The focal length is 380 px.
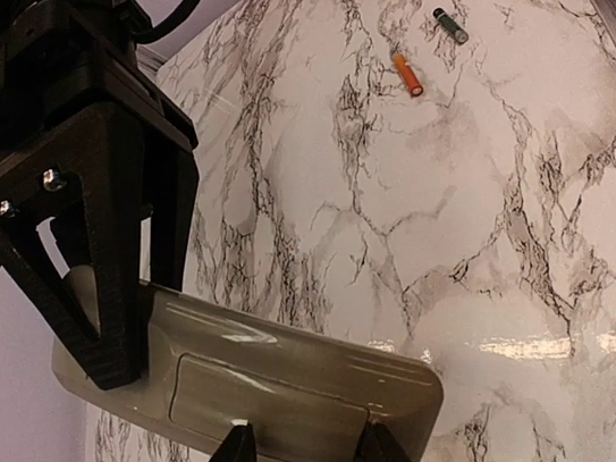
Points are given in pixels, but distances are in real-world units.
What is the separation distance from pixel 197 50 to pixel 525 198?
1.929 feet

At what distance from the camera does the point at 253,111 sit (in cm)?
40.3

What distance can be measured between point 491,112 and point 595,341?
151 millimetres

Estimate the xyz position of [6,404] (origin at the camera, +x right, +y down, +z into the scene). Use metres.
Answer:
(-0.483, 0.273, 0.435)

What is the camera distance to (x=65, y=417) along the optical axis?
50.6 cm

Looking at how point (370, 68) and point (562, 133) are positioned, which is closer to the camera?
point (562, 133)

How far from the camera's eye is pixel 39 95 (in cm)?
8.3

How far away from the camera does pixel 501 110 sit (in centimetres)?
21.5

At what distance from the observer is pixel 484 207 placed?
208 millimetres

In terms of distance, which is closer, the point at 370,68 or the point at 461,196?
the point at 461,196

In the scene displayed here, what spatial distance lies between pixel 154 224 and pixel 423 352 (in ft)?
0.53

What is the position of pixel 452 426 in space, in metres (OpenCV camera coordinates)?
(0.079, 0.106, 0.181)

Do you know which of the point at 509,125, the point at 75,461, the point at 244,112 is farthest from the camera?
the point at 75,461

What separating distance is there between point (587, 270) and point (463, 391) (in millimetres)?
92

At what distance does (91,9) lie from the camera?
0.357 feet

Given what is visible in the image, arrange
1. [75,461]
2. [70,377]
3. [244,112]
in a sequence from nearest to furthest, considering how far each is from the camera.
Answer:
[70,377], [244,112], [75,461]

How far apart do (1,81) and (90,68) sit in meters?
0.03

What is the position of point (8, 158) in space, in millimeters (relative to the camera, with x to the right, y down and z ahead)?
(-88, -22, 88)

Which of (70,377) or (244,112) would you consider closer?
(70,377)

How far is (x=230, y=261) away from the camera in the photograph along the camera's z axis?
34.9 cm

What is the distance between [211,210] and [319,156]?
0.14 m

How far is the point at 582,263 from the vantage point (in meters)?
0.16

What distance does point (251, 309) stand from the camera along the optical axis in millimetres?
312
